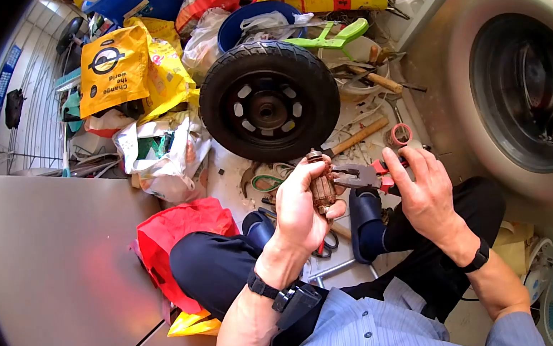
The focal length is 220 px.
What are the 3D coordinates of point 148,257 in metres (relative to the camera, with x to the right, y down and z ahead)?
(-0.335, 0.201, 0.462)

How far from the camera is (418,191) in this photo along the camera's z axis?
0.253 metres

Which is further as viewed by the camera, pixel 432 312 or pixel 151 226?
pixel 151 226

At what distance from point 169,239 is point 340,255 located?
56.8 centimetres

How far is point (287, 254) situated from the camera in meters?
0.264

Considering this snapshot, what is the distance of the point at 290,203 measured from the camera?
0.835ft

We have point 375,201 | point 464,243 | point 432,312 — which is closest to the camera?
point 464,243

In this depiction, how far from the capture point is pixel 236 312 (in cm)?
27.9

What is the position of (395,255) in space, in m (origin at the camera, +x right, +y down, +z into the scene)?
(0.433, 0.302, 0.682)

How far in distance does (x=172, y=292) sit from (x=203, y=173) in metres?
0.403

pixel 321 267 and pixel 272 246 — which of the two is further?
pixel 321 267

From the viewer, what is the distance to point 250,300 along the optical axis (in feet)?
0.896

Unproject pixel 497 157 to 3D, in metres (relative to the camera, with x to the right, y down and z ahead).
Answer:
(0.511, -0.055, 0.319)

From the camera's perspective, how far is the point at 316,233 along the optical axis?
0.270 m

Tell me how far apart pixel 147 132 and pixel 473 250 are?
93.3 cm

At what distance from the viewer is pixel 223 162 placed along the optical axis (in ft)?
2.612

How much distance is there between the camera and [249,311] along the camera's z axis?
27.0 centimetres

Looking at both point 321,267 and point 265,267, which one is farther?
point 321,267

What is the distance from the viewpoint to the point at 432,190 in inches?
9.64

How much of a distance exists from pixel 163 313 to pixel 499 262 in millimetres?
844

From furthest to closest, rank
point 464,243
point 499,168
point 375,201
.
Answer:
point 375,201 > point 499,168 > point 464,243

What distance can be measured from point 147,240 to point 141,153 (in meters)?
0.430

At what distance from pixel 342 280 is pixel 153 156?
32.03 inches
